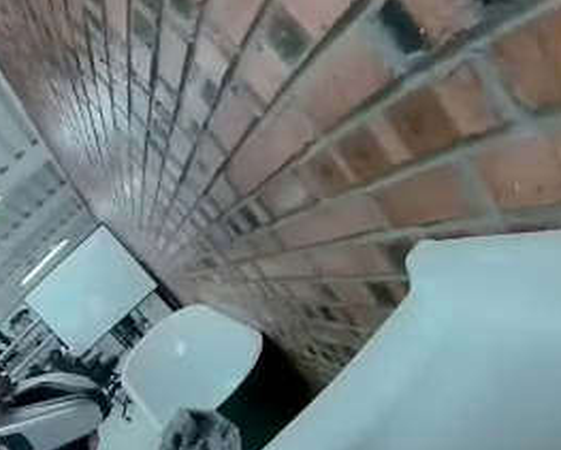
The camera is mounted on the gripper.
The camera is separated from the surface at (231,137) by 47 cm.
In camera coordinates, the surface at (378,94) has a depth of 27 cm.
The range from the camera to the surface at (431,129) is 26 cm.
The camera is separated from the surface at (199,259) by 116 cm.
Between the surface at (35,178) and the surface at (278,120), the more distant from the lens is the surface at (35,178).
The camera is separated from the surface at (286,109) by 36 cm.
The actual distance between the surface at (378,94) and the surface at (431,129) is close to 5 cm.
